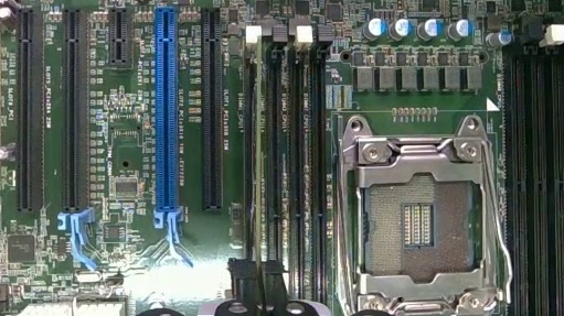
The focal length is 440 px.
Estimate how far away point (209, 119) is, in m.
0.199
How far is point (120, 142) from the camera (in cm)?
19.9
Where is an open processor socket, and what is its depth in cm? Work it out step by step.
Location: (421, 218)
Endpoints: (337, 224), (501, 224)
Size in pixels = 501 − 337 = 164 px
True size ≈ 7.8 cm
Depth = focal length × true size / size in pixels = 440 × 7.8 / 164 = 20.9 cm
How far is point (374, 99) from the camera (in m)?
0.204
